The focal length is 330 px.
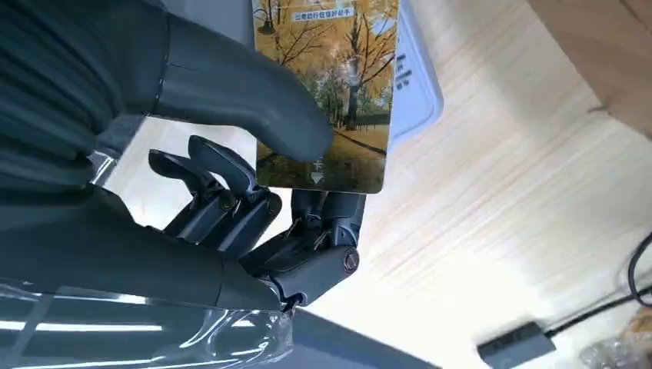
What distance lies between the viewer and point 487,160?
227 mm

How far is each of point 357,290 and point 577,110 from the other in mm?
211

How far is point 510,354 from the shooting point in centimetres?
35.2

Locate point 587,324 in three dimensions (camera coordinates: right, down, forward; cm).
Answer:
(28.9, 15.3, 36.5)

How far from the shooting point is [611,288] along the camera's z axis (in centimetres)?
33.0

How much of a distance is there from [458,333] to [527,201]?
0.570 ft

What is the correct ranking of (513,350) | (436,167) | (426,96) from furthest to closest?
(513,350), (436,167), (426,96)

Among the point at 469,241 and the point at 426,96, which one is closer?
the point at 426,96

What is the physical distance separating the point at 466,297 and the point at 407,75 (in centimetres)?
24.2

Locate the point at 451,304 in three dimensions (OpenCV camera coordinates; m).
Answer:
(0.120, 0.114, 0.319)

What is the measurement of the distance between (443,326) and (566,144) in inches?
8.27

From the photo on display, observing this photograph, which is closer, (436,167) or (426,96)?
(426,96)

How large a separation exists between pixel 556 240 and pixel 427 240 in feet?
0.384

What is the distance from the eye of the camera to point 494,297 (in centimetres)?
31.9

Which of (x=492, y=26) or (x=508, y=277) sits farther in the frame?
(x=508, y=277)

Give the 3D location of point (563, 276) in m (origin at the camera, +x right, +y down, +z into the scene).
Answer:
(0.223, 0.085, 0.311)

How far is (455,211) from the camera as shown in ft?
0.819

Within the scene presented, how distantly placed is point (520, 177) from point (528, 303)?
16.6 cm

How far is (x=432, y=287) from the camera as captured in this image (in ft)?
0.985

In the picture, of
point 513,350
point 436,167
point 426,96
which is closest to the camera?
point 426,96

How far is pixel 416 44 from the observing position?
0.151m

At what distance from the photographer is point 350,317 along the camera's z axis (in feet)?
1.037

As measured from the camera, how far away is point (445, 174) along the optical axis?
22.9cm
